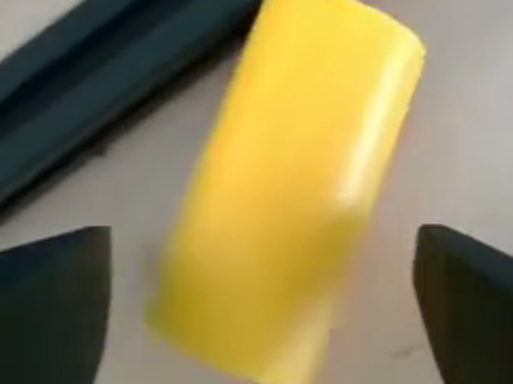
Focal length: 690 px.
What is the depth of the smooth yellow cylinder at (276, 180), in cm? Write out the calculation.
True size ≈ 2.9 cm
Endpoints: (202, 155), (370, 213)
Size in the image = √((370 − 202)² + (213 − 155)²) = 178 px
Depth = focal length × true size / size in the image = 690 × 2.9 / 178 = 11.2 cm
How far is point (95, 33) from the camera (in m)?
0.13
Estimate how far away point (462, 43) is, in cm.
13.4
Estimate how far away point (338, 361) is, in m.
0.13
